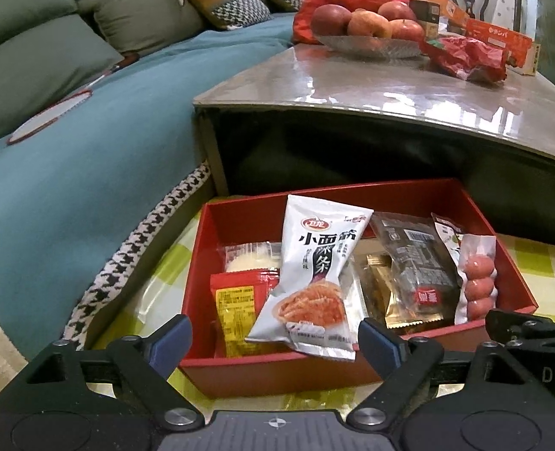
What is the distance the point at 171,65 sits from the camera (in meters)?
0.596

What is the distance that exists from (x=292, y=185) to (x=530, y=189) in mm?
305

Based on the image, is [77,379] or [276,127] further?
[276,127]

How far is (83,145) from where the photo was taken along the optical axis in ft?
0.986

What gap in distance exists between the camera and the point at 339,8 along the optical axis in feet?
1.624

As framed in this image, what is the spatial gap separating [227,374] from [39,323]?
6.58 inches

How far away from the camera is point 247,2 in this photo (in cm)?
114.1

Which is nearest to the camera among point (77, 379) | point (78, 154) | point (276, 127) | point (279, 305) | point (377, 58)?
point (77, 379)

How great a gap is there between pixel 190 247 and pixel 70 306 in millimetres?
183

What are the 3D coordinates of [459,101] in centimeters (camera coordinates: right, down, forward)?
(22.6, -16.0, 33.3)

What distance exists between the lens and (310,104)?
326mm

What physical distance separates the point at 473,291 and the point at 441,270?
0.043 m

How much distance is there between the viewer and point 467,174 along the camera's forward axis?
0.310 metres

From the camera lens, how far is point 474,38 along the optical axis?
24.23 inches

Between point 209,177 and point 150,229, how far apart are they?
15.1 centimetres

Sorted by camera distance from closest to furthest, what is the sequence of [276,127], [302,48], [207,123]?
[276,127]
[207,123]
[302,48]

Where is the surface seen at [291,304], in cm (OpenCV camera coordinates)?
(0.9, 5.2, 20.4)

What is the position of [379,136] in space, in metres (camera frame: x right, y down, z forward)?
(0.109, -0.097, 0.323)

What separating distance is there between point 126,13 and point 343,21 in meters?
0.891

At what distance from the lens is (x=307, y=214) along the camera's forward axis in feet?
0.863

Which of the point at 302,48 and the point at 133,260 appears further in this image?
the point at 302,48

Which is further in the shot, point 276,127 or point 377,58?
point 377,58

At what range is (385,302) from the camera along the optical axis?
25.3 cm
